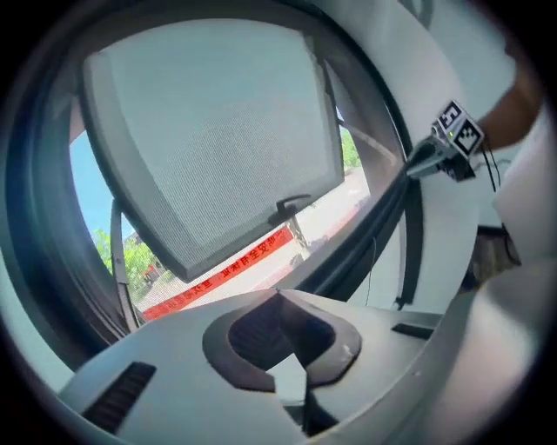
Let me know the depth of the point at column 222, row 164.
13.1 in
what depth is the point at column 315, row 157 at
20.3 in
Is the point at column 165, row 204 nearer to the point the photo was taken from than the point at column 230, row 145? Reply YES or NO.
YES
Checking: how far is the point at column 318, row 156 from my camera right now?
20.6 in
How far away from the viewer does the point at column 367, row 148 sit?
18.2 in
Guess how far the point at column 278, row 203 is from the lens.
18.4 in
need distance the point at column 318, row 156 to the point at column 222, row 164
15.6 in
